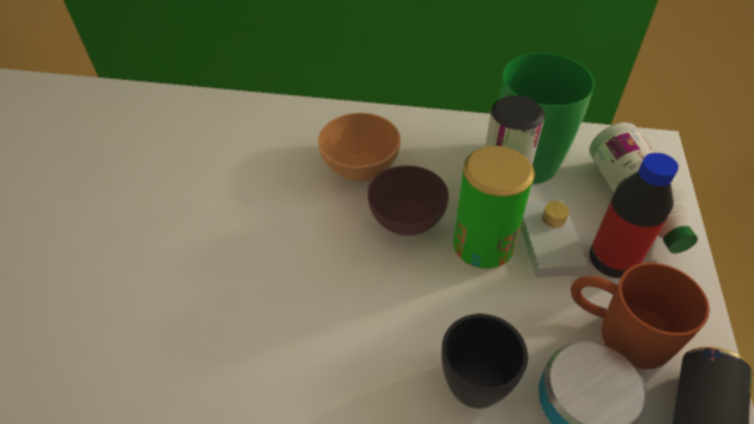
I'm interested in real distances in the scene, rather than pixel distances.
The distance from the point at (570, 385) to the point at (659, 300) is 14 cm.
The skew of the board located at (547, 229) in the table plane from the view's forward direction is 3°.
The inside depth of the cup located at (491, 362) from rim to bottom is 5 cm.
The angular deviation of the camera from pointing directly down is 41°.
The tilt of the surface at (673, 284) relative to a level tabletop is 88°.
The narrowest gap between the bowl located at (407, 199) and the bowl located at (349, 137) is 1 cm.
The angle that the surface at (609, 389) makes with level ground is 0°.
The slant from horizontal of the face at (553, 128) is 88°.
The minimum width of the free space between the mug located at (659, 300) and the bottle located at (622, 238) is 3 cm.
